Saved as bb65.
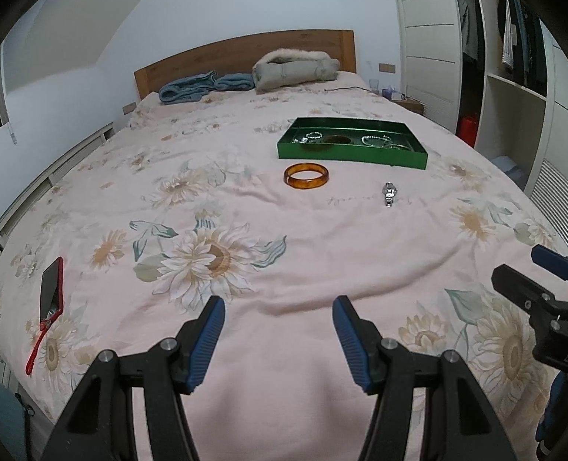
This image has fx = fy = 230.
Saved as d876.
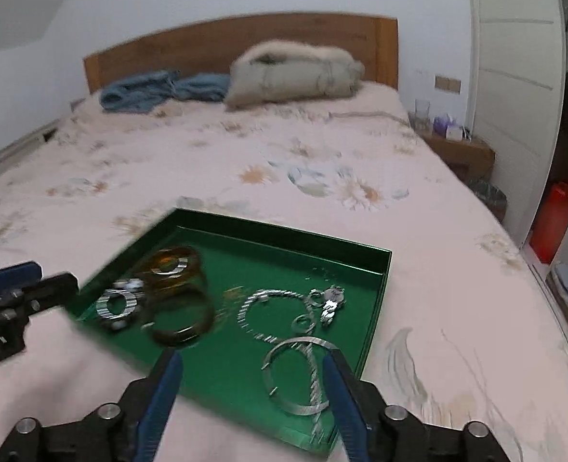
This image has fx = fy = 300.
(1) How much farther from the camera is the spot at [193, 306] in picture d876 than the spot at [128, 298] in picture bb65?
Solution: 7.5 centimetres
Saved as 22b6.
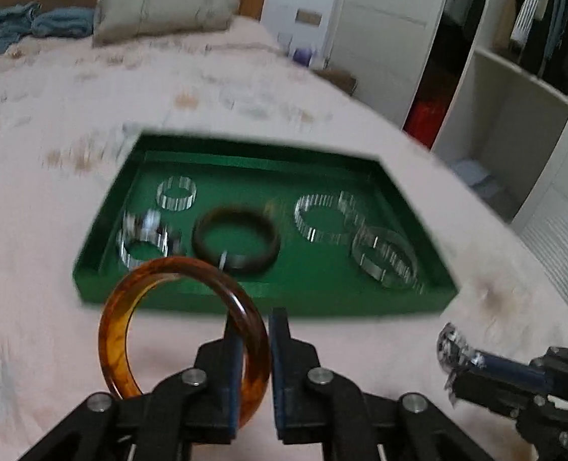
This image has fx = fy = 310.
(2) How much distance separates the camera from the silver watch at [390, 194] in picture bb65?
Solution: 32.1 centimetres
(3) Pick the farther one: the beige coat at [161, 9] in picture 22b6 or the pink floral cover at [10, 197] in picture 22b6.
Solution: the beige coat
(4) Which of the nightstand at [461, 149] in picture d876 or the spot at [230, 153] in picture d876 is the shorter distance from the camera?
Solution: the spot at [230, 153] in picture d876
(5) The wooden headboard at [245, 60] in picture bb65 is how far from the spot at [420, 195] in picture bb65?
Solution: 178.7 centimetres
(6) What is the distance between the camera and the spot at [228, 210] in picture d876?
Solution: 45.1 centimetres
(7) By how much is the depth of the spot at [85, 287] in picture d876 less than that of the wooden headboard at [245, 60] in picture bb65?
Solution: 114.3 centimetres
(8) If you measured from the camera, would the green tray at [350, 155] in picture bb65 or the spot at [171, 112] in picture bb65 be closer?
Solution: the green tray at [350, 155] in picture bb65
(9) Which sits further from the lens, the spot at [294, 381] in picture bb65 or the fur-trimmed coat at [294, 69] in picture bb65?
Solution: the fur-trimmed coat at [294, 69] in picture bb65
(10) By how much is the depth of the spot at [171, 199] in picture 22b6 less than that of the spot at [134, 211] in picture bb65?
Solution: 7.3 centimetres
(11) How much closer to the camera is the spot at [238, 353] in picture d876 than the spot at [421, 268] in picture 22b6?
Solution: 4.1 centimetres
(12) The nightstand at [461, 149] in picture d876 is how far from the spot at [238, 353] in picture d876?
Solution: 140.5 centimetres
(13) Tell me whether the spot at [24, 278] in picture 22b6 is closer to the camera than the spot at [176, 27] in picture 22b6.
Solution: yes
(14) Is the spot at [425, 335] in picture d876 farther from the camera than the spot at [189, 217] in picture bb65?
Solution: no
